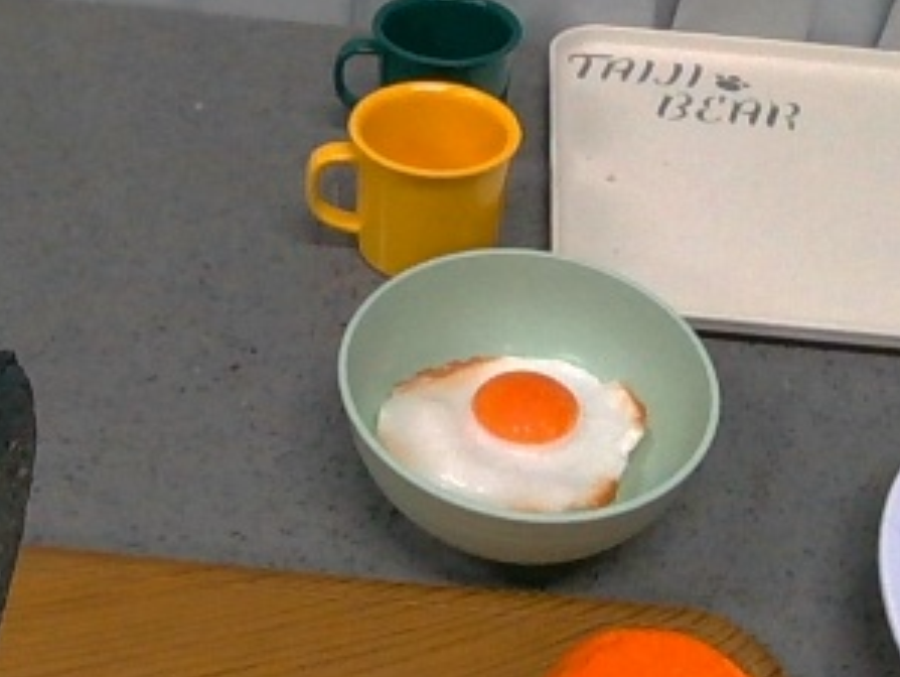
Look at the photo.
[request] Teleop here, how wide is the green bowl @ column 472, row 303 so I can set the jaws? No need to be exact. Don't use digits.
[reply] Thirteen centimetres.
